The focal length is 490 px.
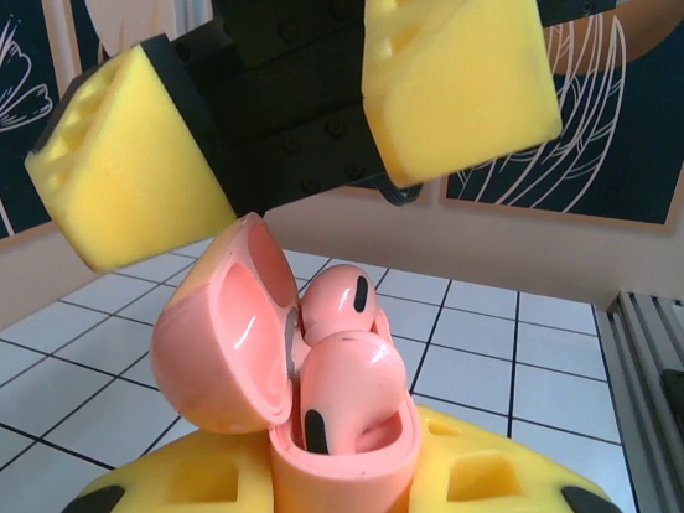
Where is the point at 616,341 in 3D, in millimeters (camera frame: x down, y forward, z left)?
(112, 656, -362)

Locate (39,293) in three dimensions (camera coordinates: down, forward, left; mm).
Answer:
(49, 637, 405)

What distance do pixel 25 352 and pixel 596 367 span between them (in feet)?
2.173

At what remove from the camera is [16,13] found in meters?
0.551

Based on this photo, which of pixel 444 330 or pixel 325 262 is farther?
pixel 325 262

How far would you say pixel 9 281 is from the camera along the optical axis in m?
0.594

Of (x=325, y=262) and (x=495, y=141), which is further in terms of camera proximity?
(x=325, y=262)

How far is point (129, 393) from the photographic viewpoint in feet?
1.635

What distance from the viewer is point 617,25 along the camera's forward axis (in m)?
0.640

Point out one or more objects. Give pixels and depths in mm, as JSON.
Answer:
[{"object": "small pink plastic charging case", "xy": [346, 495], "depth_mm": 60}]

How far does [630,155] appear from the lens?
687 mm

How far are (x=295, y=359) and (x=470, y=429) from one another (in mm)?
30

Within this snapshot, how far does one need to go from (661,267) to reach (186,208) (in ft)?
2.577

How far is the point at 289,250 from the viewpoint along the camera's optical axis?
3.040 feet

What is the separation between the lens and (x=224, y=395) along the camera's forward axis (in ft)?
0.198

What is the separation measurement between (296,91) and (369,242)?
0.722 metres

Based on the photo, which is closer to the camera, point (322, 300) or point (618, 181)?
point (322, 300)

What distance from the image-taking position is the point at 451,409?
49.7 cm
